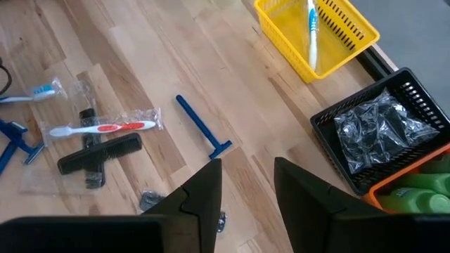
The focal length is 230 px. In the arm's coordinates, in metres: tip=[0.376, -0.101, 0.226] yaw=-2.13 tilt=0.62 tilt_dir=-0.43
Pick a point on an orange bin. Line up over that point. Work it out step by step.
Orange bin: pixel (422, 186)
Where the gripper would land: (251, 179)
Offset right in the image ~ 0.198 m
Offset up in the image ~ -0.009 m
Image right, in the arm's axes = (cos(yaw), sin(yaw)) = (cos(-2.13), sin(-2.13)) = (-0.531, -0.848)
Image up, in the arm's axes = (-sin(yaw), cos(yaw)) = (0.848, -0.531)
Move = offset right * image right + offset up * image up = 0.198 * (-0.531, -0.848) + (-0.009) * (0.848, -0.531) = (-0.113, -0.163) m
New position = tip + move = (0.376, -0.101) + (-0.113, -0.163) = (0.263, -0.264) m
Distance to move = sqrt((-0.113)**2 + (-0.163)**2) = 0.198 m
Lined up before moving (within 0.02 m)? 0.198 >= 0.02, so no
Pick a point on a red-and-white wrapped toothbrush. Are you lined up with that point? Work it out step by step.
Red-and-white wrapped toothbrush: pixel (105, 128)
Where the gripper would land: (251, 179)
Offset right in the image ~ -0.224 m
Offset up in the image ~ 0.077 m
Image right, in the arm's axes = (cos(yaw), sin(yaw)) = (cos(-2.13), sin(-2.13)) = (-0.531, -0.848)
Image up, in the arm's axes = (-sin(yaw), cos(yaw)) = (0.848, -0.531)
Move = offset right * image right + offset up * image up = -0.224 * (-0.531, -0.848) + 0.077 * (0.848, -0.531) = (0.184, 0.149) m
New position = tip + move = (0.376, -0.101) + (0.184, 0.149) = (0.560, 0.048) m
Distance to move = sqrt(0.184**2 + 0.149**2) = 0.237 m
Lined up (within 0.02 m)? 0.237 >= 0.02, so no
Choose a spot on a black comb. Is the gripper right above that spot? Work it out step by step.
Black comb: pixel (98, 153)
Where the gripper would land: (251, 179)
Offset right in the image ~ -0.231 m
Offset up in the image ~ 0.037 m
Image right, in the arm's axes = (cos(yaw), sin(yaw)) = (cos(-2.13), sin(-2.13)) = (-0.531, -0.848)
Image up, in the arm's axes = (-sin(yaw), cos(yaw)) = (0.848, -0.531)
Move = offset right * image right + offset up * image up = -0.231 * (-0.531, -0.848) + 0.037 * (0.848, -0.531) = (0.154, 0.176) m
New position = tip + move = (0.376, -0.101) + (0.154, 0.176) = (0.530, 0.075) m
Distance to move = sqrt(0.154**2 + 0.176**2) = 0.234 m
Lined up (within 0.02 m)? 0.234 >= 0.02, so no
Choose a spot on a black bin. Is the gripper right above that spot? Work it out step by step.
Black bin: pixel (383, 133)
Where the gripper would land: (251, 179)
Offset right in the image ~ 0.176 m
Offset up in the image ~ 0.058 m
Image right, in the arm's axes = (cos(yaw), sin(yaw)) = (cos(-2.13), sin(-2.13)) = (-0.531, -0.848)
Image up, in the arm's axes = (-sin(yaw), cos(yaw)) = (0.848, -0.531)
Move = offset right * image right + offset up * image up = 0.176 * (-0.531, -0.848) + 0.058 * (0.848, -0.531) = (-0.044, -0.180) m
New position = tip + move = (0.376, -0.101) + (-0.044, -0.180) = (0.332, -0.281) m
Distance to move = sqrt((-0.044)**2 + (-0.180)**2) = 0.185 m
Lined up (within 0.02 m)? 0.185 >= 0.02, so no
